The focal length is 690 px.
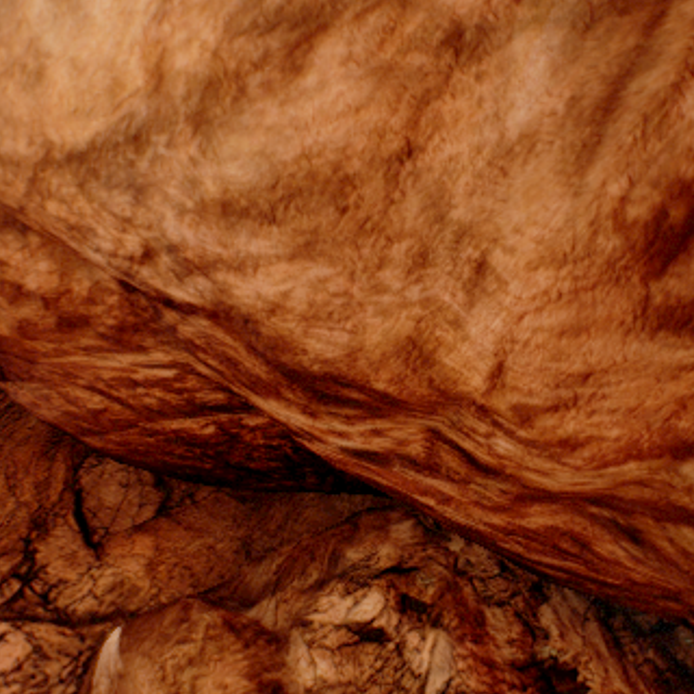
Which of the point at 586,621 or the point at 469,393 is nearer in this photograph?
the point at 469,393

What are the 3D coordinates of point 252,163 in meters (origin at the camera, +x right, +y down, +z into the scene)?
(-0.82, -1.70, 6.73)

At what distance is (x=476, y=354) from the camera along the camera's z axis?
280 inches

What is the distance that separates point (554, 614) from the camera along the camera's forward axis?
44.2 ft

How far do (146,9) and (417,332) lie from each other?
396cm

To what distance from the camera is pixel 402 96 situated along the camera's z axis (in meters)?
6.43

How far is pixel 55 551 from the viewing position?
17.0 metres

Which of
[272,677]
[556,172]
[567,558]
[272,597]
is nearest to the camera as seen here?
[556,172]

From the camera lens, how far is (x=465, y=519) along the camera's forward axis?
11.1 meters

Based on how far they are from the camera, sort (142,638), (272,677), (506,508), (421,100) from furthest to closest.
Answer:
(142,638) → (272,677) → (506,508) → (421,100)

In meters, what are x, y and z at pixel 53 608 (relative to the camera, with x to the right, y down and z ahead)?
(-6.13, 5.63, 16.00)

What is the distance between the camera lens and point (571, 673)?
40.6ft

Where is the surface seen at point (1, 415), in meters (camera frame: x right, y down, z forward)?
(-8.78, 1.81, 19.78)

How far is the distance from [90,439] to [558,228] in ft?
44.2

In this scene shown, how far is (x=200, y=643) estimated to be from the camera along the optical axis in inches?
490

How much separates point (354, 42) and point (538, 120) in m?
1.77

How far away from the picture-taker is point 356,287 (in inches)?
287

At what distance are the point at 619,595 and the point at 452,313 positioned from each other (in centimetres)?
798

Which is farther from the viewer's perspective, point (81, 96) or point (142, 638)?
point (142, 638)

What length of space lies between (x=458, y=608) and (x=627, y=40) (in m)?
10.4

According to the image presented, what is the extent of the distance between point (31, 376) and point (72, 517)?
483 cm

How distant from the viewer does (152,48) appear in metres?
6.92

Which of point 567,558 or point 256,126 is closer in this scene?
point 256,126
